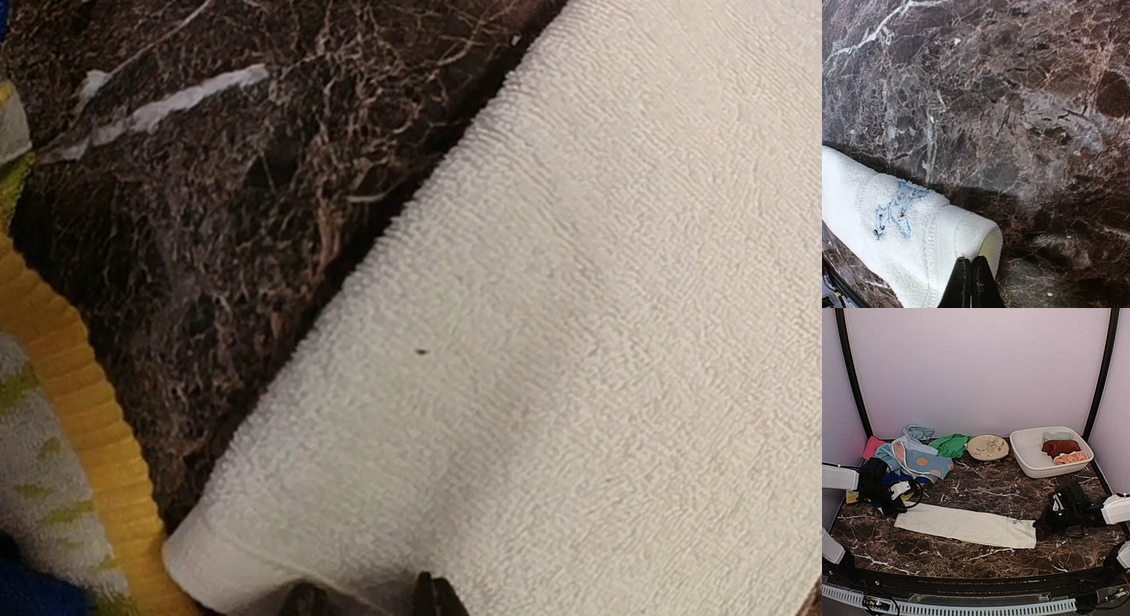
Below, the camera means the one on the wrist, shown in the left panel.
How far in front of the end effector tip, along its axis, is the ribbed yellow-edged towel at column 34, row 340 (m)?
0.019 meters

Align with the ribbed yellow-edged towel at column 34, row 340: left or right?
left

